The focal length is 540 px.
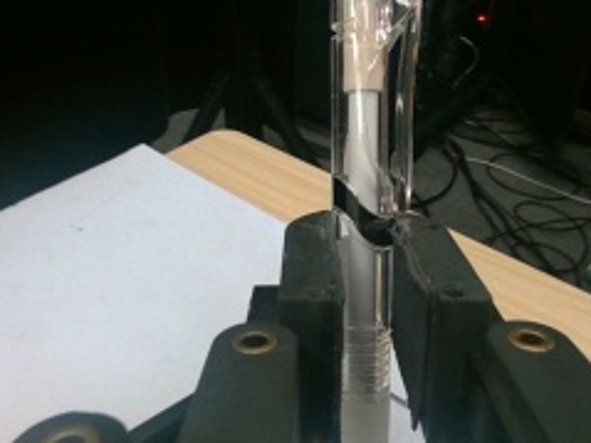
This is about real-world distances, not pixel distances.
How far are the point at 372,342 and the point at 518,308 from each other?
0.307m

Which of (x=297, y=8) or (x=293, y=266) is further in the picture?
(x=297, y=8)

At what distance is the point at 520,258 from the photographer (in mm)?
1363

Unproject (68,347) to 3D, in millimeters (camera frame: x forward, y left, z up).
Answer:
(312, 130, -73)

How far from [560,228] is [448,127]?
579mm

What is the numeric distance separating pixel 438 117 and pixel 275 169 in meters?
1.404

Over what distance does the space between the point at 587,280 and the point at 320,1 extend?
101.7cm

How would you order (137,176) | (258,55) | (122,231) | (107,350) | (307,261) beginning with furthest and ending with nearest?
(258,55) → (137,176) → (122,231) → (107,350) → (307,261)

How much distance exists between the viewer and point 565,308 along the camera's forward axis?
1.189 ft

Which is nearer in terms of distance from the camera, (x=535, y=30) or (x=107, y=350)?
(x=107, y=350)

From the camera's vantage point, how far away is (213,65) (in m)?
1.536

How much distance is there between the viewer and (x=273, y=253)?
37.6 cm

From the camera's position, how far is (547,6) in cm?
156.1

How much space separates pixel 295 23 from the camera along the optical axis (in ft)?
5.109

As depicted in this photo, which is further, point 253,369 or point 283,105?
point 283,105

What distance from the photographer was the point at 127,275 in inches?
14.09

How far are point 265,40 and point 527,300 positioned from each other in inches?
55.53

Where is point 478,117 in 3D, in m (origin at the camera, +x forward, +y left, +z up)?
(1.953, -0.674, 0.382)

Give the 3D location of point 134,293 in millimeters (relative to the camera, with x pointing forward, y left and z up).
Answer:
(346, 102, -46)

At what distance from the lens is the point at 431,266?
0.082m

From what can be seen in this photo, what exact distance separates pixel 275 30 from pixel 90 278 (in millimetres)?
1376

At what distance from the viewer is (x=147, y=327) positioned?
12.76 inches

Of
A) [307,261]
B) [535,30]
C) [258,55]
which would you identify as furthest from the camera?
[535,30]
